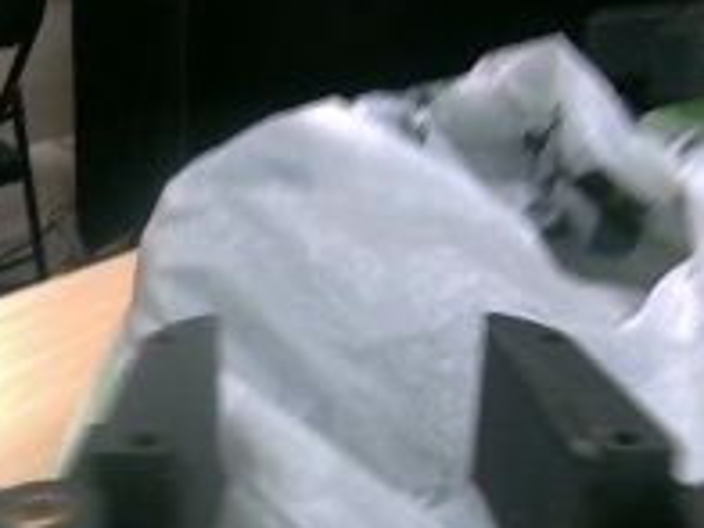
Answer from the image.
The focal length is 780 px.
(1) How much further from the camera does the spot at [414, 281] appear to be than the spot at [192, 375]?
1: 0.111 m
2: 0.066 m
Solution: 2
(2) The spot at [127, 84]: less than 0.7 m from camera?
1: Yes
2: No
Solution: 2
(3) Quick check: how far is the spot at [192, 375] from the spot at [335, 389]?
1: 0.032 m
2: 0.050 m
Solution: 2
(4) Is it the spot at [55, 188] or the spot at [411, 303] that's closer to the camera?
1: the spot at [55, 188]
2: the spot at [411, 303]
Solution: 2
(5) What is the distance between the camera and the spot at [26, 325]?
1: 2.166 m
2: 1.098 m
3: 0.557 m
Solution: 3
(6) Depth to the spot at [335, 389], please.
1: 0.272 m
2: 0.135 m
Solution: 2
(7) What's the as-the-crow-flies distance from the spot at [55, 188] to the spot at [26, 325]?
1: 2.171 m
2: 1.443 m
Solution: 2
